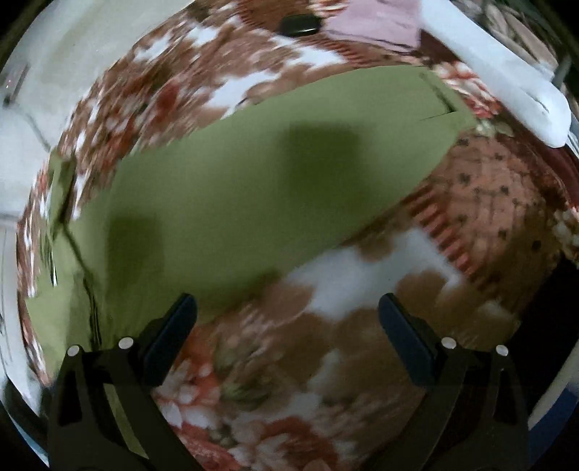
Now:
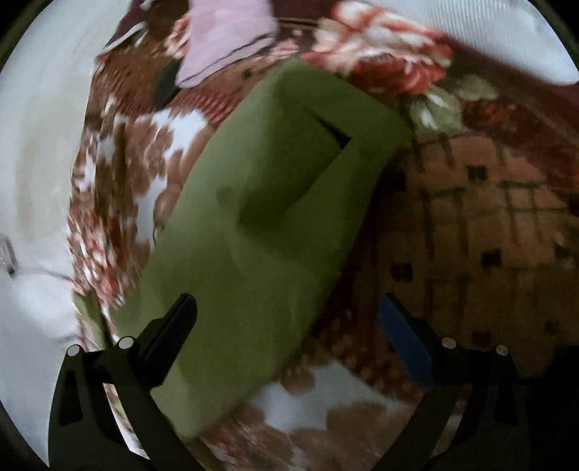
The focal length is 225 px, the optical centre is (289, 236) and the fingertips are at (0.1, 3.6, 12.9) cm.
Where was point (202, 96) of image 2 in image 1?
[341, 47]
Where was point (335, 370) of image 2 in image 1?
[414, 234]
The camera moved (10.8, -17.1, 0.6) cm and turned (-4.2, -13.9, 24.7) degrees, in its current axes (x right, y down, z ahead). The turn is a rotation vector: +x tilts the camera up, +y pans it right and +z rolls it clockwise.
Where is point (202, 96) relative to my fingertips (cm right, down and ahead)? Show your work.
Same point in image 1: (341, 47)
Lens distortion: too large to triangulate
Depth: about 21.5 cm
Right of the camera: about -10.4 cm
Down from the camera: about -16.6 cm
Offset = (right, down, depth) - fingertips = (-10.4, -16.6, 21.5) - (0.1, 3.6, 12.9) = (-10.5, -20.2, 8.6) cm
Would closing now pinch that exact spot? no
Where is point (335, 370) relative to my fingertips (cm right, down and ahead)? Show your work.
Same point in image 1: (414, 234)
Lens distortion: too large to triangulate
Depth: about 14.5 cm
Right of the camera: about 3.5 cm
Down from the camera: about 10.1 cm
Offset = (right, down, depth) - fingertips = (3.5, 10.1, 14.5) - (0.1, 3.6, 12.9) = (3.4, 6.5, 1.6) cm
Would closing now pinch that exact spot? no
